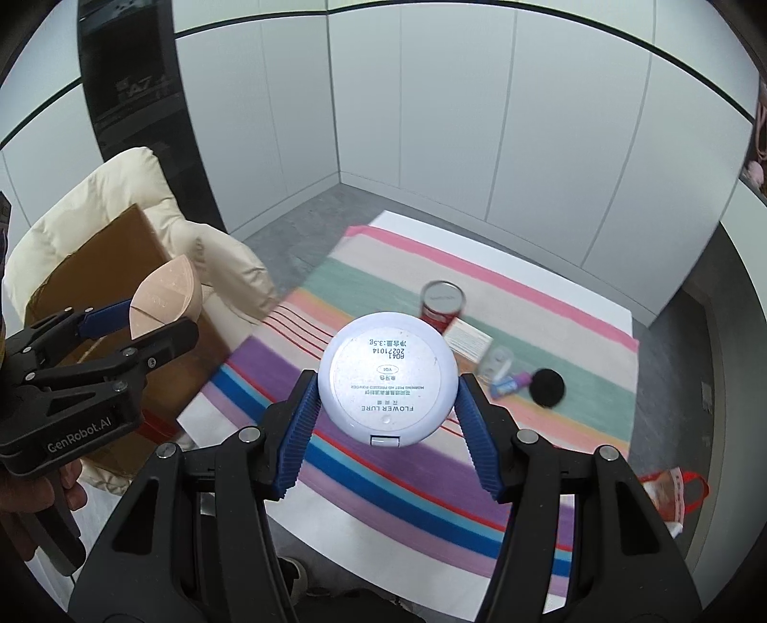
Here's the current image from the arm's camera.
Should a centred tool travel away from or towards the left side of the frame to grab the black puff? away from
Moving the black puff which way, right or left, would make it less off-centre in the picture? left
